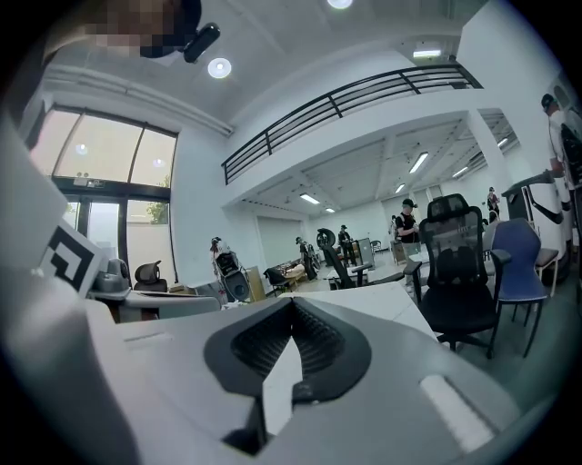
Q: What's nearer the camera in this picture, the spot at (344, 219) or the spot at (221, 150)?
A: The spot at (221, 150).
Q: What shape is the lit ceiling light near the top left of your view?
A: It is round.
Q: Tell which is farther away: the table near (387, 296) or the spot at (202, 262).
A: The spot at (202, 262).
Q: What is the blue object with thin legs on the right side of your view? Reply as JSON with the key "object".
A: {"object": "chair"}
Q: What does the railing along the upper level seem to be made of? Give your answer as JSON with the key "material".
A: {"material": "metal"}
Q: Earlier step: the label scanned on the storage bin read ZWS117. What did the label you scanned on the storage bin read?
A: ZWS117
Q: Distance of the spot at (344, 219) relative to the table near (387, 296)?
A: 16.6 feet.
